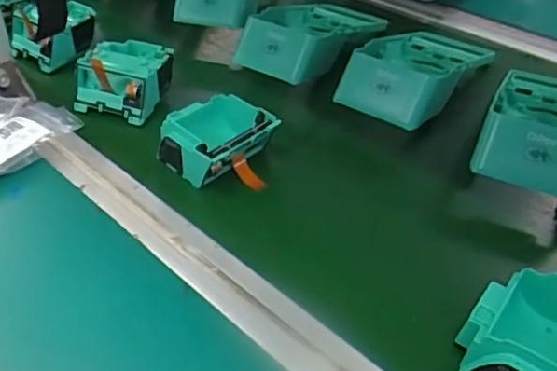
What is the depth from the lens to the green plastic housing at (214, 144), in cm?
45.9
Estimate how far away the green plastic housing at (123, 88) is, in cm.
52.7
